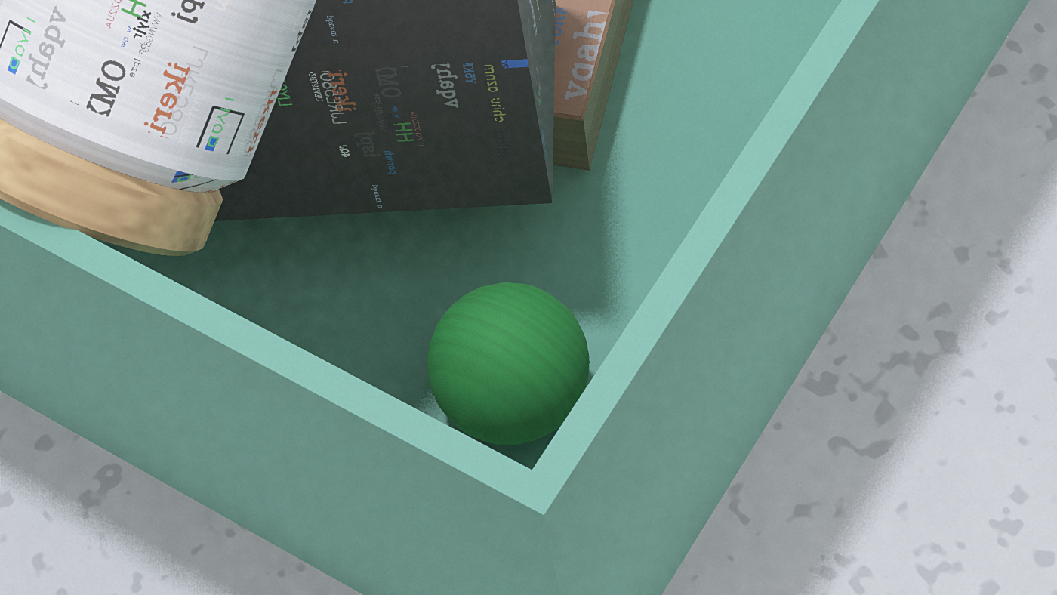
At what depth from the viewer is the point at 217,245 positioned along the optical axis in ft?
2.10

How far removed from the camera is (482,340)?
57.4cm

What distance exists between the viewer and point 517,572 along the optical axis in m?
0.51

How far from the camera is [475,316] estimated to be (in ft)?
1.90

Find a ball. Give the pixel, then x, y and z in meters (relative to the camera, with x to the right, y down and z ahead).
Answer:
(507, 363), at (-0.005, 0.016, 0.572)

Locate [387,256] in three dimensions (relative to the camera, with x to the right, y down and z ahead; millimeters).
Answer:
(-37, -11, 633)

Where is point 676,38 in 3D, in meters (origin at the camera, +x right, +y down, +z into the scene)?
(0.040, -0.071, 0.658)

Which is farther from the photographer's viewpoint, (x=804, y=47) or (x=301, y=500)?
(x=804, y=47)

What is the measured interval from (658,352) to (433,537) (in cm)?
7.0

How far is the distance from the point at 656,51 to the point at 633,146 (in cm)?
3.1

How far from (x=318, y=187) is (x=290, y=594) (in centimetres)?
10.0

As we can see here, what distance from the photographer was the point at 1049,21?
2.145ft

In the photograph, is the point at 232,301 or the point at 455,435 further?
the point at 232,301

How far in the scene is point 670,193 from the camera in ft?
2.08

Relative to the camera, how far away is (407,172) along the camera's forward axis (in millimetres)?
587

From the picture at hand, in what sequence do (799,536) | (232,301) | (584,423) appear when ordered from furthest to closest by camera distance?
(232,301)
(799,536)
(584,423)

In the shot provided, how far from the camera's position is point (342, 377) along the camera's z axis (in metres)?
0.48

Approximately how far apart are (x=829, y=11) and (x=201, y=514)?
0.22 metres
